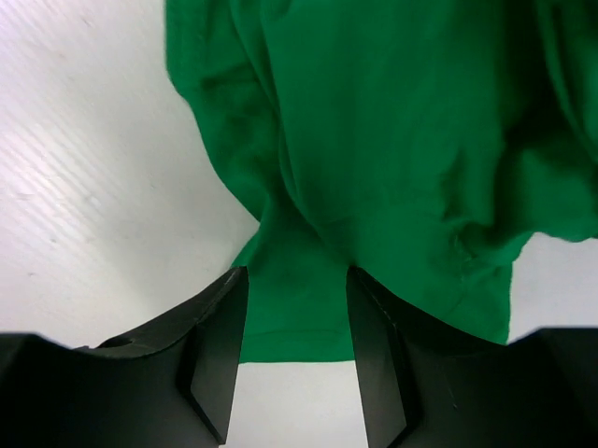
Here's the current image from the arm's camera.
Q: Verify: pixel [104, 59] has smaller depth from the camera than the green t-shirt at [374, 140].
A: Yes
